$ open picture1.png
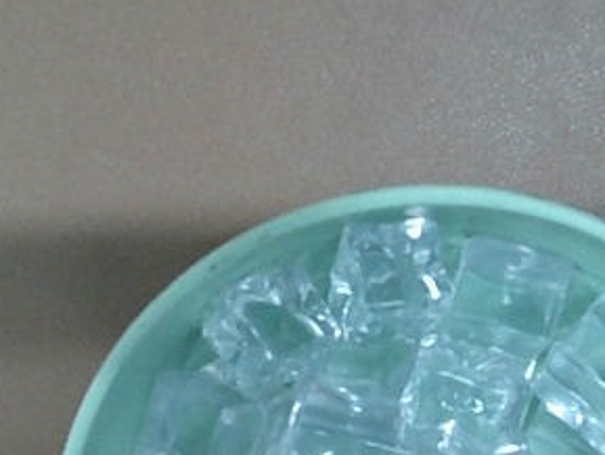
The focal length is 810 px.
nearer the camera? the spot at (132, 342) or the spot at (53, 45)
the spot at (132, 342)
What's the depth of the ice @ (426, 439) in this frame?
15.3 centimeters
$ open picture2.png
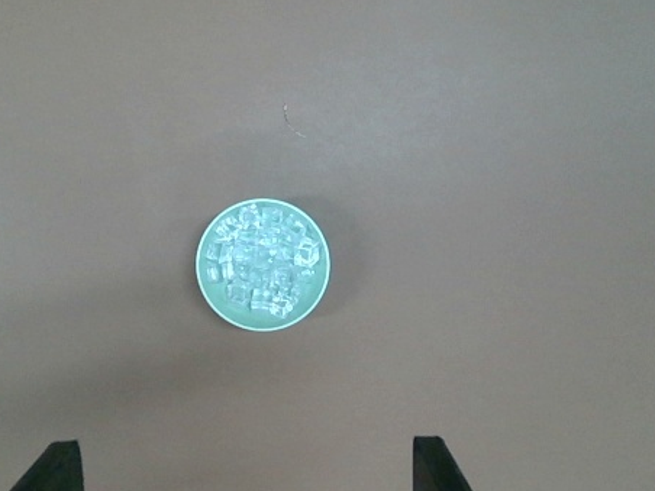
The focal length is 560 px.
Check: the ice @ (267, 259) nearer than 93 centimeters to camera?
yes
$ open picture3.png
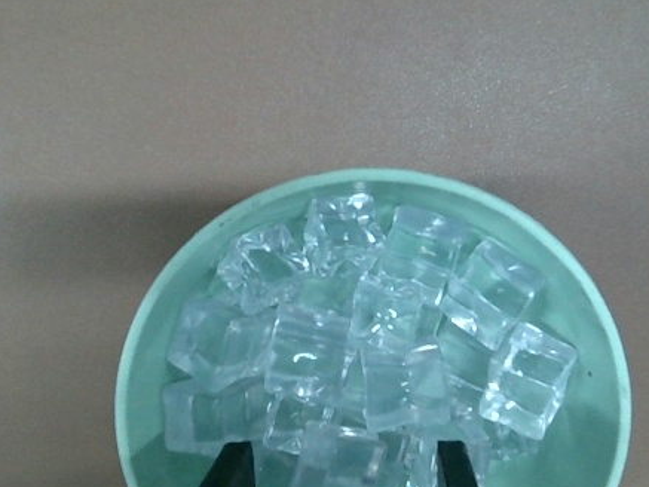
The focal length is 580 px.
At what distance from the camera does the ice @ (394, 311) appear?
16.3 centimeters
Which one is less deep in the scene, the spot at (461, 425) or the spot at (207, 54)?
the spot at (461, 425)
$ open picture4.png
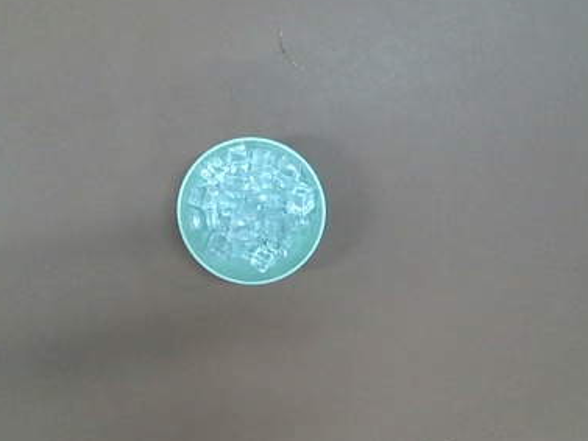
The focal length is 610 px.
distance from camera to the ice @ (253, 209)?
56.7 centimeters
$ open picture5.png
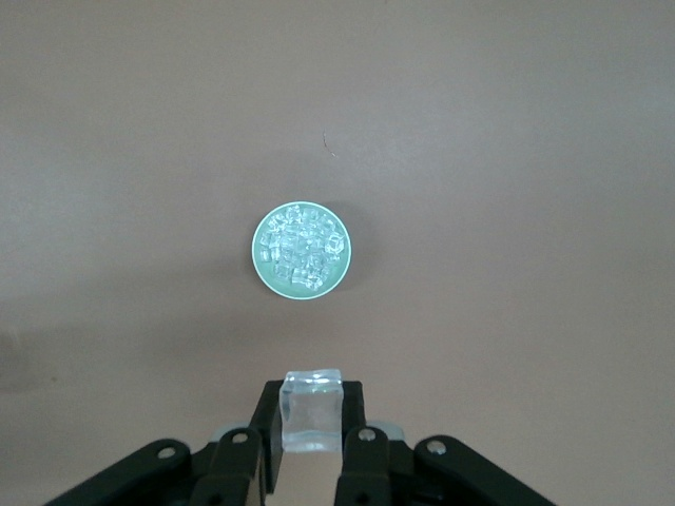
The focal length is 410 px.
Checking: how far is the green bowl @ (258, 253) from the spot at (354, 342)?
20.2 centimeters
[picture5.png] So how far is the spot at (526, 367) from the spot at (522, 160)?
32.1 centimeters
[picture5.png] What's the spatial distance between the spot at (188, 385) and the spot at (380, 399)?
30.1 centimeters
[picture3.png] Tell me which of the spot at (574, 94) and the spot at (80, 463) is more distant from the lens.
the spot at (80, 463)
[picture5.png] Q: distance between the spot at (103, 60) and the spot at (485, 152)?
55.7 centimeters
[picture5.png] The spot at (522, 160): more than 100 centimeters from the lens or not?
no
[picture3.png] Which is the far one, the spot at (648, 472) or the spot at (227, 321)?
the spot at (648, 472)
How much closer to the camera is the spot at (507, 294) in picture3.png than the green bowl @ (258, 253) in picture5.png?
40.7 centimeters
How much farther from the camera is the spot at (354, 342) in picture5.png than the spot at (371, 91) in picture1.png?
44.3 centimeters
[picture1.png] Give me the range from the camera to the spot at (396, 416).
15.3 centimeters
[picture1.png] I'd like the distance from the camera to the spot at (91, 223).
19.5 centimeters
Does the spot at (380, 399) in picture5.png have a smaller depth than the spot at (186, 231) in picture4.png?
no
